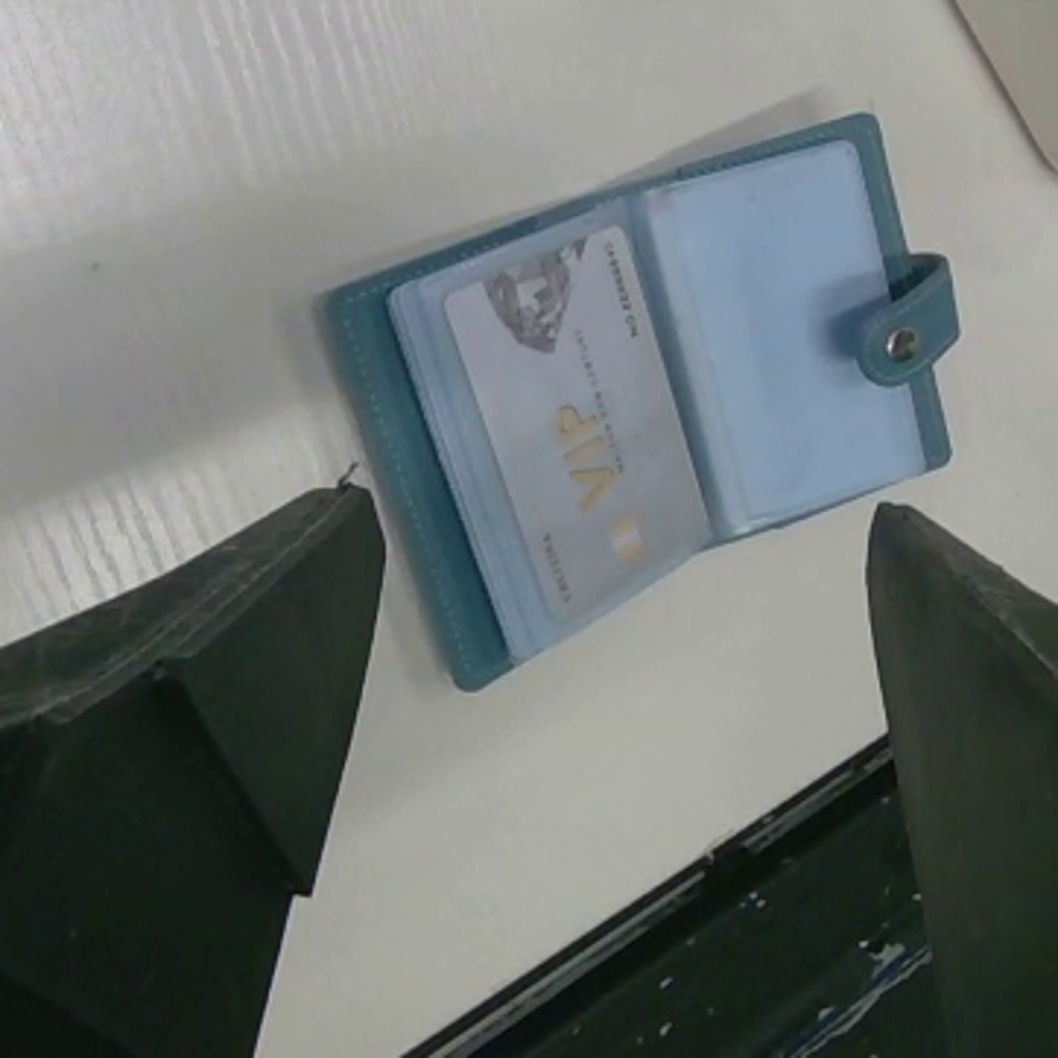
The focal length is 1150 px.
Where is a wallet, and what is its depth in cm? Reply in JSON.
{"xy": [673, 363], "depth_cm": 30.1}
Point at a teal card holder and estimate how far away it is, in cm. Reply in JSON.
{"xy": [717, 235], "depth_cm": 29.7}
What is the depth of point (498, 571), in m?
0.271
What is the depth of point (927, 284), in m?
0.303
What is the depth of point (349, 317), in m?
0.251
